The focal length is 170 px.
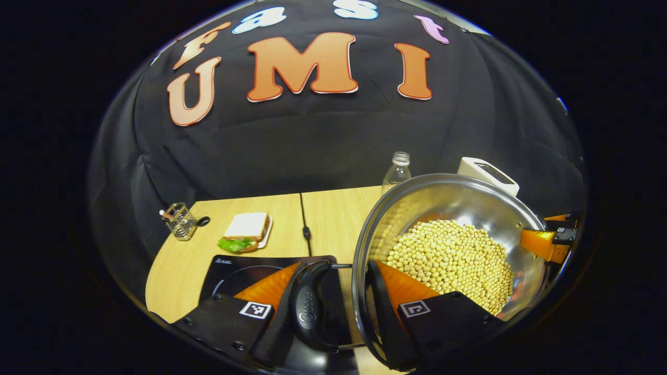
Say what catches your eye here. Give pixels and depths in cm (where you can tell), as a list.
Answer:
- wooden table [333, 213]: 47.9 cm
- plate [264, 240]: 37.7 cm
- steel pot [448, 203]: 20.8 cm
- wire holder [180, 222]
- black induction cooktop [234, 271]: 26.2 cm
- black cable [305, 228]

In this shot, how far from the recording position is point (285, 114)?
48.4 cm

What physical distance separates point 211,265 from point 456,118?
3.334ft

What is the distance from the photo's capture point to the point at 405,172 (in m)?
0.28

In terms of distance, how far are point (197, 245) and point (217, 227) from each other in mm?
103

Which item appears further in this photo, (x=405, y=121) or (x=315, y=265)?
(x=405, y=121)

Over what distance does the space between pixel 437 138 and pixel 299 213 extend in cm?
64.3

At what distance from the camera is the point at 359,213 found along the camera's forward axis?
476 mm

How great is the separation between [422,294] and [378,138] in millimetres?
577

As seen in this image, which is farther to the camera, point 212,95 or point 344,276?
point 212,95

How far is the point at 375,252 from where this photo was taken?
16.0cm

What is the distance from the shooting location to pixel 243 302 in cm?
6.1

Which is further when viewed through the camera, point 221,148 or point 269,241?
point 221,148

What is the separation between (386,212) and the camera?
16.2 centimetres

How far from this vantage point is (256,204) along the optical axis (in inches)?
21.51

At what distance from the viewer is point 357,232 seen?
41.1 cm

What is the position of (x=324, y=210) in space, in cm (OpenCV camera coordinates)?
(-2.0, 7.2, 49.4)

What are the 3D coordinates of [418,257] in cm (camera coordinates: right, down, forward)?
(10.5, 9.4, 16.7)
